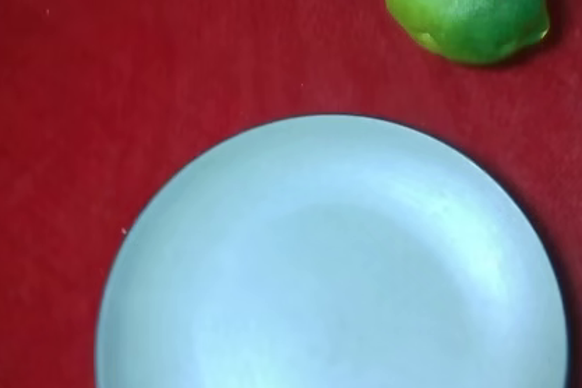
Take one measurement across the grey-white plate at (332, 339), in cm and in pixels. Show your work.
Real size ≈ 22.8 cm
Edge pixels: (98, 325), (565, 325)
Size in pixels = 565 − 98 = 467 px
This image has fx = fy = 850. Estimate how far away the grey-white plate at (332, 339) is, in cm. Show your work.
Depth = focal length × real size ÷ size in pixels = 850 × 22.8 ÷ 467 = 41.5 cm
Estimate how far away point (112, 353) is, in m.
0.427
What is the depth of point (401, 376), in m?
0.412
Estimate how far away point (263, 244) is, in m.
0.441
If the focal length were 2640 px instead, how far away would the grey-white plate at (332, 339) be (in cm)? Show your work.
Depth = focal length × real size ÷ size in pixels = 2640 × 22.8 ÷ 467 = 128.9 cm
